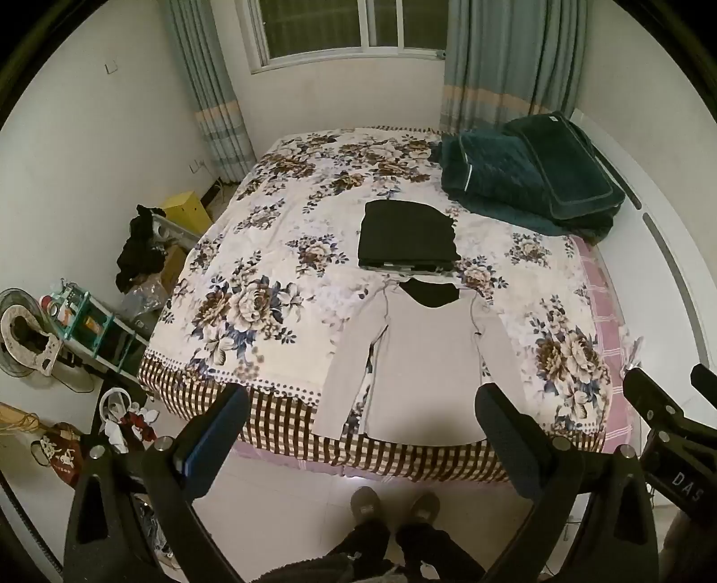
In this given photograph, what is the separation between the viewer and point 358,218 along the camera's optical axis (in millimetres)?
1060

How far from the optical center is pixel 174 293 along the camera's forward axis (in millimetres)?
986

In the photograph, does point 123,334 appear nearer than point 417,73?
Yes

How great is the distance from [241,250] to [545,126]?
5.144ft

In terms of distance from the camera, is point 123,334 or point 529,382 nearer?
point 529,382

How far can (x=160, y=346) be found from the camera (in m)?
0.799

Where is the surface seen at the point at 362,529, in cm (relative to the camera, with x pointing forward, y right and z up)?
(71.3, 1.0, -78.4)

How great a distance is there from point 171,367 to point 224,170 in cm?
202.3

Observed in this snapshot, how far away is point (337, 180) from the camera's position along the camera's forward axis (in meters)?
1.217

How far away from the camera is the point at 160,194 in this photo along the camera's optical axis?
5.063ft

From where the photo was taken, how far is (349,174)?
1.236 meters

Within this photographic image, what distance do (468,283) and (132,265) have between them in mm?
1755

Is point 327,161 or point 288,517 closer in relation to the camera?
point 288,517

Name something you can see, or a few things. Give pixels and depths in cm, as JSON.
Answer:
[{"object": "pale long-sleeved shirt", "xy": [426, 359], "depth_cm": 74.1}, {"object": "bed", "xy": [278, 251], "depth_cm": 100.4}]

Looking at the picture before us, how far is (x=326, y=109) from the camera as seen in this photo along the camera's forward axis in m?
1.627

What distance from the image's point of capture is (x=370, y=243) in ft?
2.736

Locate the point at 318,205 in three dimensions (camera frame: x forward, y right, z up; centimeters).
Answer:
(112.7, -17.6, 41.7)

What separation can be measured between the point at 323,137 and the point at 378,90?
1.734ft
